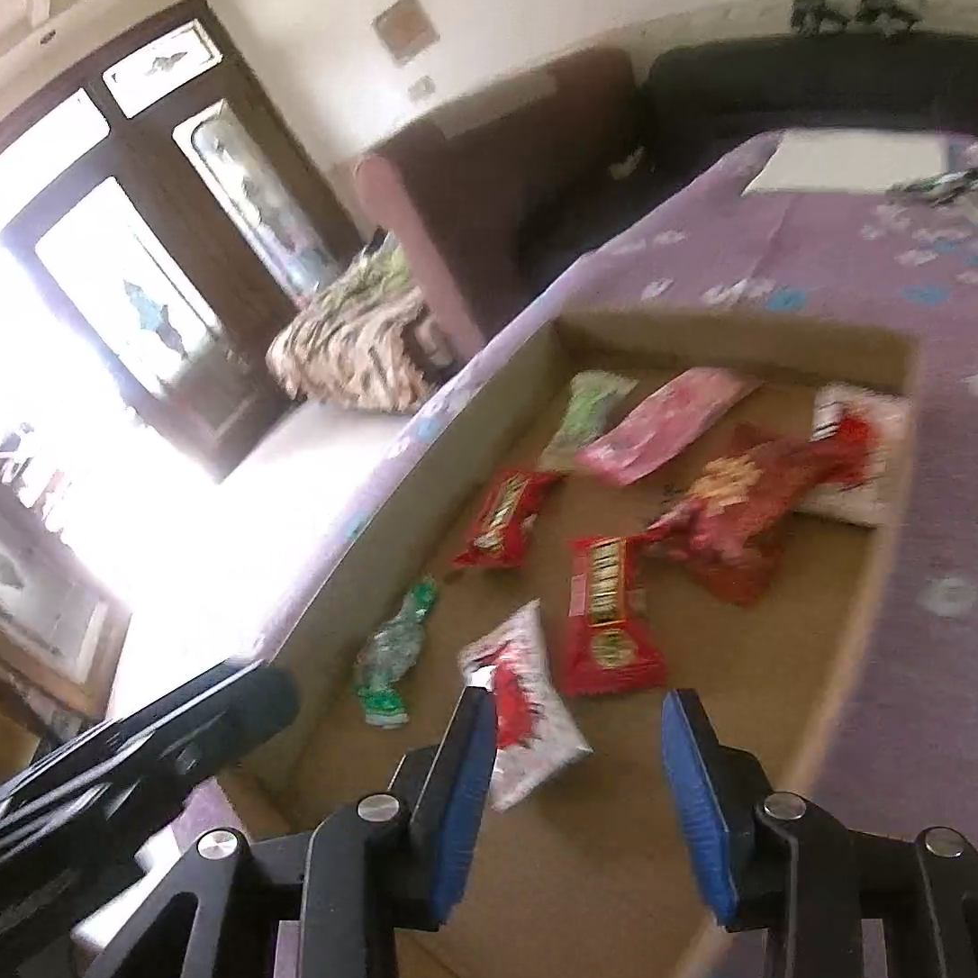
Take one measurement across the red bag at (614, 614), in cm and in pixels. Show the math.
Actual size ~ 5.7 cm
Endpoints: (614, 537), (614, 692)
Apparent size = 692 - 537 = 155 px
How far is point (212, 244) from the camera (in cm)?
213.2
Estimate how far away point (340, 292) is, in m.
2.11
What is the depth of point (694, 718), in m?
0.10
